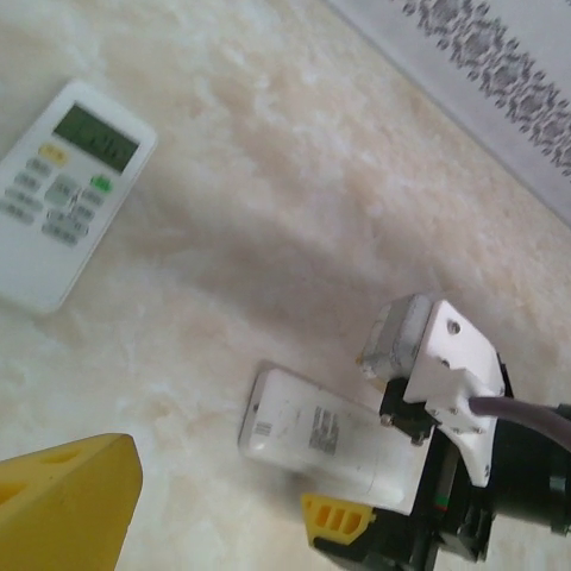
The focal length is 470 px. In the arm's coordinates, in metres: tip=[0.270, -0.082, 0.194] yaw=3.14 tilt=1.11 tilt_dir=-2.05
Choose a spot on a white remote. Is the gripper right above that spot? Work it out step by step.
White remote: pixel (54, 195)
Going straight down, the gripper lands at: (85, 494)
Error right in the picture ~ -0.052 m
Error up in the picture ~ 0.134 m
Picture right, in the arm's axes = (cos(yaw), sin(yaw)) = (cos(3.14), sin(3.14)) = (-1.000, 0.002)
Picture up, in the arm's axes = (-sin(yaw), cos(yaw)) = (-0.002, -1.000)
Move = error right * picture right + error up * picture up = -0.052 * (-1.000, 0.002) + 0.134 * (-0.002, -1.000) = (0.052, -0.134) m
New position = tip + move = (0.270, -0.082) + (0.052, -0.134) = (0.322, -0.216) m
Distance to move = sqrt(0.052**2 + (-0.134)**2) = 0.144 m
Lined up (within 0.02 m)? 0.144 >= 0.02, so no
